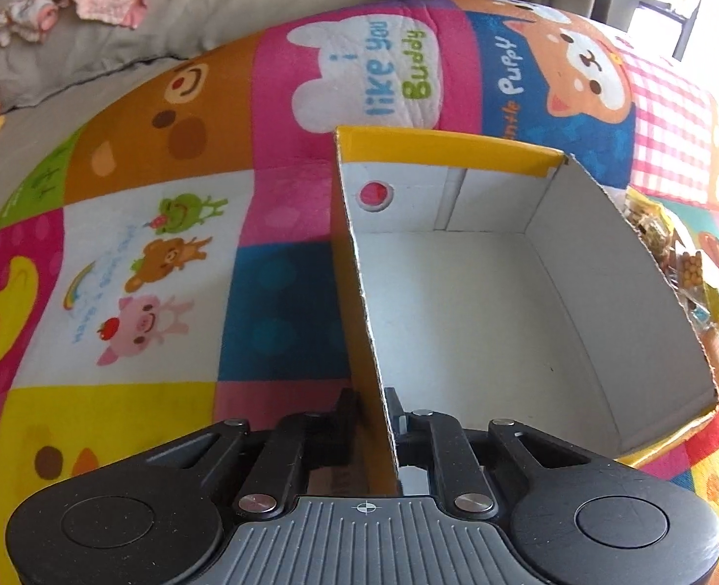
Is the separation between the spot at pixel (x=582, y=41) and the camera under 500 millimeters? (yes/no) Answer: Yes
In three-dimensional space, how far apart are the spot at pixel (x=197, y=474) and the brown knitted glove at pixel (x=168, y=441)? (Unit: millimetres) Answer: I don't see a brown knitted glove.
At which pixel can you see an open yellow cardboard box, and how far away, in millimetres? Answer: (x=462, y=298), 219 millimeters
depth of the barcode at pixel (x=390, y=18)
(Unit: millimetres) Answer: I'd need a view that shows the barcode, and this one doesn't.
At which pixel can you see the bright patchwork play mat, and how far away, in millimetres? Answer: (x=168, y=259), 239 millimeters
